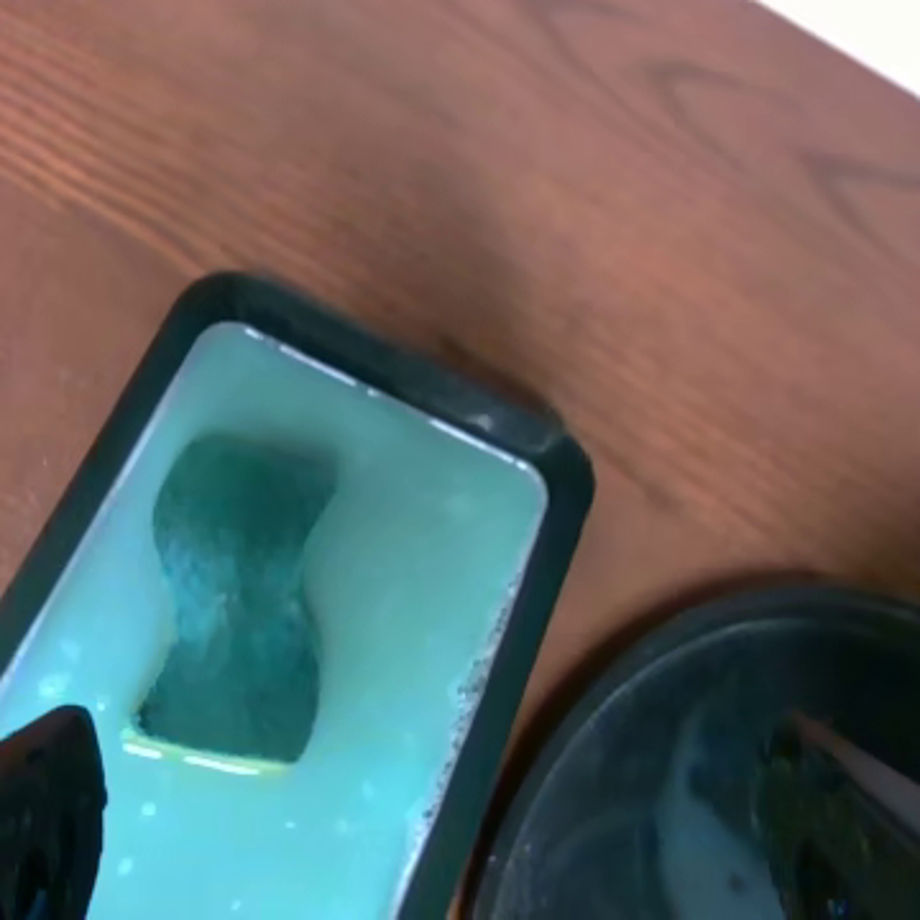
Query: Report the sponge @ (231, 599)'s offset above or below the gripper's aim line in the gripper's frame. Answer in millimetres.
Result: Down: 112 mm
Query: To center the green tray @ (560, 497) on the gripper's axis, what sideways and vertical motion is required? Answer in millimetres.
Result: Right: 59 mm and down: 109 mm
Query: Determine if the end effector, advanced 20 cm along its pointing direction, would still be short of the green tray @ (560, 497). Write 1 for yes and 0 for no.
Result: 1
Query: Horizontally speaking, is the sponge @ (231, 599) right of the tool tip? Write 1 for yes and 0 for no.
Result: 0
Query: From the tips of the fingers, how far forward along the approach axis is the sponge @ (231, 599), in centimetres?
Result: Roughly 18.7 cm
